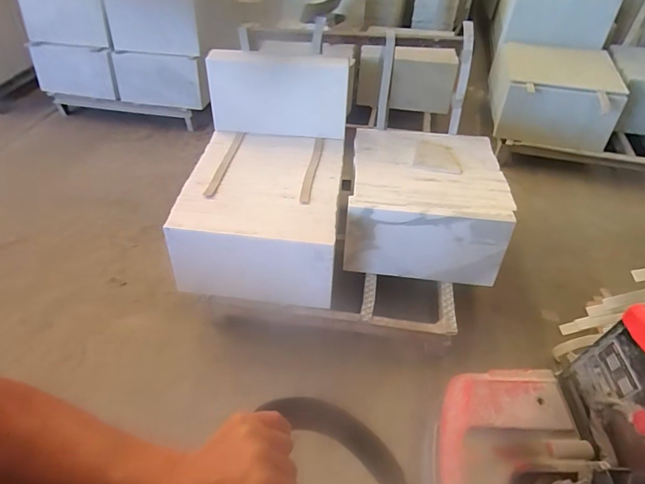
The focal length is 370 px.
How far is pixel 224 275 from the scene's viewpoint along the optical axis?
147.2 centimetres

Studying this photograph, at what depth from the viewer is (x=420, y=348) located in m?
1.468

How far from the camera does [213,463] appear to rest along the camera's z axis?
313mm

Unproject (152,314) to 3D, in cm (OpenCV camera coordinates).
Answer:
(-79.5, 33.8, 174.9)

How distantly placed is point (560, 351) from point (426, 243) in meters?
0.667

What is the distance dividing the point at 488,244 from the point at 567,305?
24.53 inches

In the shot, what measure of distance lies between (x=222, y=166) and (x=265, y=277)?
0.559m

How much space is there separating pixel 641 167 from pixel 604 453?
6.823 ft

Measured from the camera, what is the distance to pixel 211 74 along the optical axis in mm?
2271

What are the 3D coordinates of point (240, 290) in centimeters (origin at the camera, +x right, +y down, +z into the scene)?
(-33.0, 19.5, 150.3)

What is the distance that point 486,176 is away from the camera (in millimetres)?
1533

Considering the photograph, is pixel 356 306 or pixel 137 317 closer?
pixel 356 306

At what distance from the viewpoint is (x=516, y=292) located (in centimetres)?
176.7

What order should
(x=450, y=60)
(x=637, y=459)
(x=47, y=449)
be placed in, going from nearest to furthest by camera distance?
(x=47, y=449)
(x=637, y=459)
(x=450, y=60)

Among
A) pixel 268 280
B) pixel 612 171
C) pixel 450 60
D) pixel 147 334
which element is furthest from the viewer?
pixel 612 171

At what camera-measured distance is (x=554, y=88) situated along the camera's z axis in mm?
2111

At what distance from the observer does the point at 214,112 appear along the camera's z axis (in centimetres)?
253.2

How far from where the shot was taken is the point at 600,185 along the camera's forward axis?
2.313 metres

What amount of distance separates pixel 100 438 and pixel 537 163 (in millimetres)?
2596

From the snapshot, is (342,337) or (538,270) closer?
(342,337)

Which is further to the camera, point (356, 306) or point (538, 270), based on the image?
point (538, 270)

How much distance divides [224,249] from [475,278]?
99.4 centimetres

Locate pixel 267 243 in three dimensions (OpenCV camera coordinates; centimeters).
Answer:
(-19.7, 0.4, 133.9)
